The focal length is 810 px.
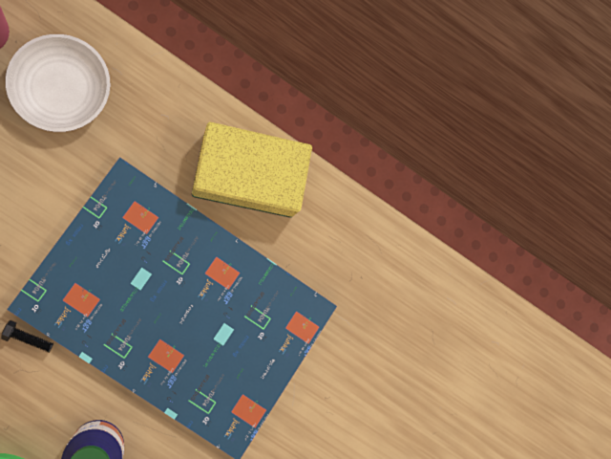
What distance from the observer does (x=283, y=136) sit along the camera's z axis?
78.2 centimetres

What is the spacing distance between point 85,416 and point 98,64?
1.039 ft

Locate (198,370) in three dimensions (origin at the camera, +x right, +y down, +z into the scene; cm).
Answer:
(-9.6, 12.6, 72.6)

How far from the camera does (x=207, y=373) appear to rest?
0.728 m

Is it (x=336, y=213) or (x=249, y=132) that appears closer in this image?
(x=249, y=132)

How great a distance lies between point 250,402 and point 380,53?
73.4 centimetres

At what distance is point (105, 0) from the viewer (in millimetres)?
1577

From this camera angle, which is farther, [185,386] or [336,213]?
[336,213]

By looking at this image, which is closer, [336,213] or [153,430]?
[153,430]

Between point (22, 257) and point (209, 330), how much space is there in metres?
0.178

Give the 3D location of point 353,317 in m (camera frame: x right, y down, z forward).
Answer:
(0.046, 0.084, 0.773)

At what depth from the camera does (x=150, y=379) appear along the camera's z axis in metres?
0.717

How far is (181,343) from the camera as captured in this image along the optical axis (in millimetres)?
727

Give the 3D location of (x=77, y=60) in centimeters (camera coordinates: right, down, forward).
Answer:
(-21.0, -15.6, 74.6)

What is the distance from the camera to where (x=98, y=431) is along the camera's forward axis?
630 millimetres

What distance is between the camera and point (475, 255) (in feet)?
5.454

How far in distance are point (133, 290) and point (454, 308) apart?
12.21 inches

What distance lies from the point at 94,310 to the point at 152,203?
0.108 meters

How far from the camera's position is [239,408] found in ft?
2.393

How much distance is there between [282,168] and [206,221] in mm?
85

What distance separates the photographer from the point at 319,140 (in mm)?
1627
